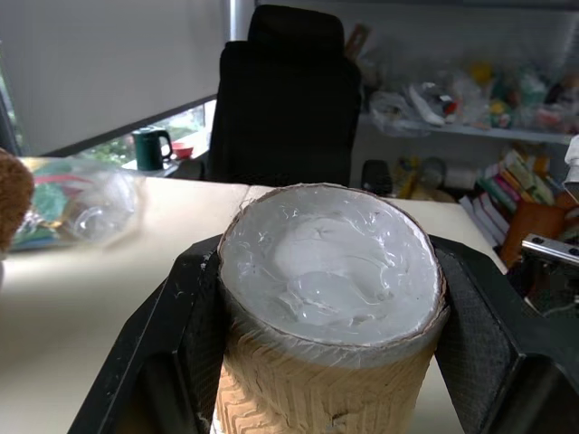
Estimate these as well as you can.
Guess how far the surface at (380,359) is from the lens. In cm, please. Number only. 6.6
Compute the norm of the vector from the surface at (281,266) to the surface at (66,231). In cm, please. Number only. 45.0
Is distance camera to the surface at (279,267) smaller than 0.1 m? Yep.
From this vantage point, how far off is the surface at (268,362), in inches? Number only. 2.8
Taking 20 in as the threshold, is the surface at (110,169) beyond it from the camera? Yep.
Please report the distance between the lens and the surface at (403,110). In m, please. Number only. 1.274
